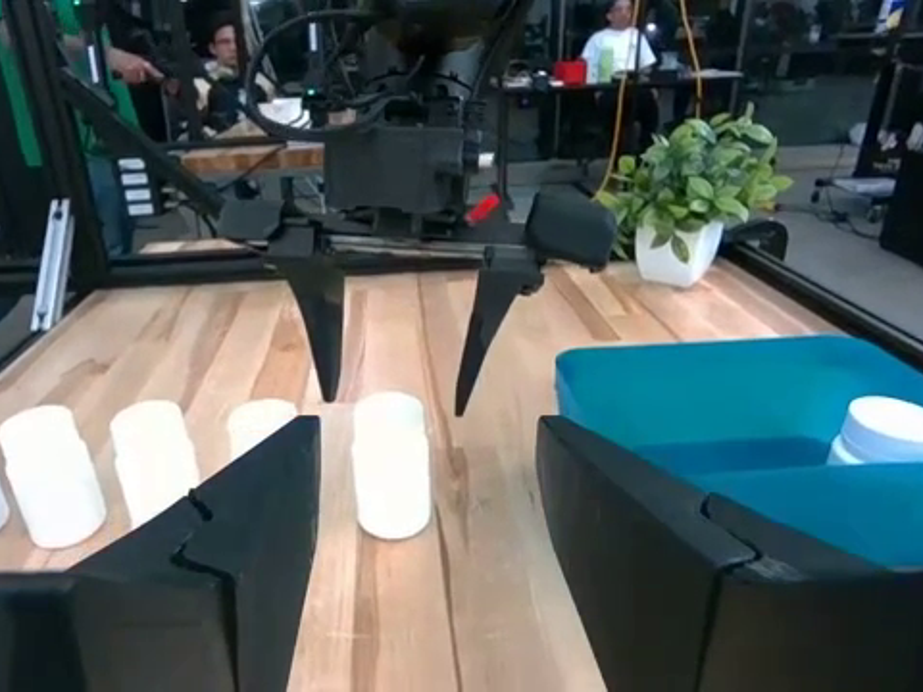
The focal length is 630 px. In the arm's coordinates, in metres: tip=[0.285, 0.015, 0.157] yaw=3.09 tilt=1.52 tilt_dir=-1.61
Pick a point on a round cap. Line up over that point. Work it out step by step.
Round cap: pixel (893, 431)
Spot straight below the gripper: below the image
Offset right in the image: about 0.208 m
Offset up in the image: about 0.148 m
Image right, in the arm's axes = (cos(yaw), sin(yaw)) = (cos(3.09), sin(3.09)) = (-0.999, 0.052)
Image up, in the arm's axes = (-sin(yaw), cos(yaw)) = (-0.052, -0.999)
Move = offset right * image right + offset up * image up = 0.208 * (-0.999, 0.052) + 0.148 * (-0.052, -0.999) = (-0.215, -0.137) m
Goal = tip + move = (0.285, 0.015) + (-0.215, -0.137) = (0.070, -0.122) m
Distance to move = sqrt((-0.215)^2 + (-0.137)^2) = 0.255 m
Lined up already (within 0.02 m)? 0.255 >= 0.02, so no
